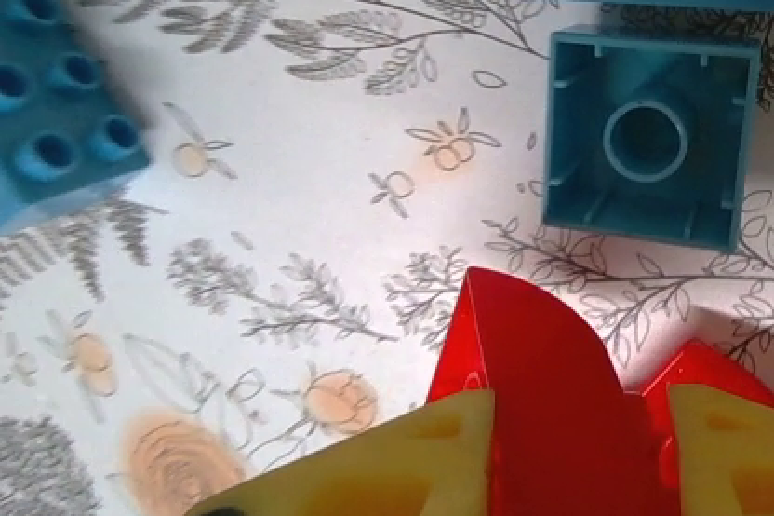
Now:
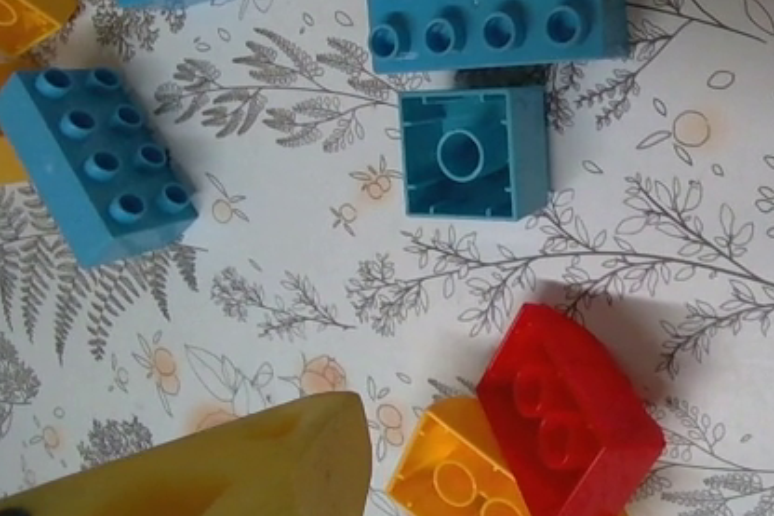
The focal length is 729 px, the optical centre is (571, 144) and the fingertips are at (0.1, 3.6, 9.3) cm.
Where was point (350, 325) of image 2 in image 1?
[389, 336]
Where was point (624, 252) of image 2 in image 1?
out of view
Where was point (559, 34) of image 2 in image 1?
out of view
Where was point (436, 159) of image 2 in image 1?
[601, 142]
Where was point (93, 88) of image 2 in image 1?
out of view
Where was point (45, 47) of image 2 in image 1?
out of view
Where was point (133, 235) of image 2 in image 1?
[56, 198]
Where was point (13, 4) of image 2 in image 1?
out of view
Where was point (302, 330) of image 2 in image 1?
[312, 335]
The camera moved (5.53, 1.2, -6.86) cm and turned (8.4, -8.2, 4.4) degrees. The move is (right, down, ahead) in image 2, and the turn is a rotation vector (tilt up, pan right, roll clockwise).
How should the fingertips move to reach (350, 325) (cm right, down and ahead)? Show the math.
Same point in image 1: (389, 336)
Lens distortion: small
With the camera's turn undone = (389, 336) rotated by (-8.4, 8.2, -4.4) degrees = (510, 460)
Parallax in x = 510 - 350 = 160 px
Pixels from centre = 510 - 571 = -61 px
Depth = (focal length * move right - pixels from centre * move ahead) / parallax = (729 * 5.53 - (-61) * (-6.86)) / 160 = (4031.37 - 418.46) / 160 = 3612.91 / 160 = 22.6 cm
Right of the camera = (x - centre x) * depth / focal length = (350 - 571) * 22.6 / 729 = -6.9 cm
Down from the camera = (y - centre y) * depth / focal length = (325 - 144) * 22.6 / 729 = 5.6 cm
From the fingertips = (right, down, depth) - fingertips = (-6.9, 5.6, 22.6) - (0.1, 3.6, 9.3) = (-7.0, 2.0, 13.3) cm
Would closing now pinch that exact spot? no
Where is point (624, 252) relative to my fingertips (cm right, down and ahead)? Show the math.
Same point in image 1: out of view, so can't triangulate
Depth ~ 18.8 cm
Right of the camera = (x - centre x) * depth / focal length = (624 - 571) * 18.8 / 729 = 1.4 cm
Down from the camera = (y - centre y) * depth / focal length = (252 - 144) * 18.8 / 729 = 2.8 cm
From the fingertips = (right, down, depth) - fingertips = (1.4, 2.8, 18.8) - (0.1, 3.6, 9.3) = (1.3, -0.8, 9.5) cm
Would closing now pinch that exact spot? no
